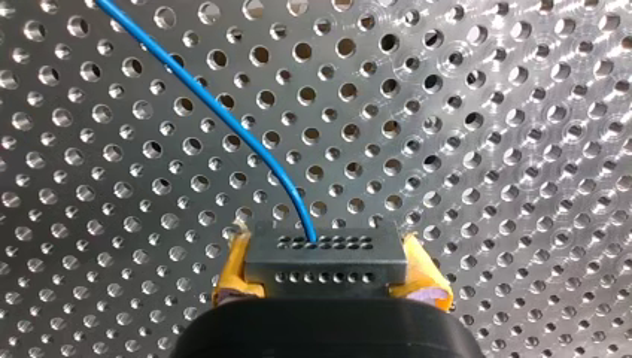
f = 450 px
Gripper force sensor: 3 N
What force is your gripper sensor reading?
My gripper force sensor reads 3 N.
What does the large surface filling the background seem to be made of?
It seems to be made of shiny metal.
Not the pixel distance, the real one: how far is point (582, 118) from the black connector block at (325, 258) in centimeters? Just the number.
17.5
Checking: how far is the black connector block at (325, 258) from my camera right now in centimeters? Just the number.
11.3
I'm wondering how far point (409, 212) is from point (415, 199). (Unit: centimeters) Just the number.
0.8
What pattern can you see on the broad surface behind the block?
It has rows of round holes in alternating larger and smaller sizes.
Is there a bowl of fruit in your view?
No, there isn't.
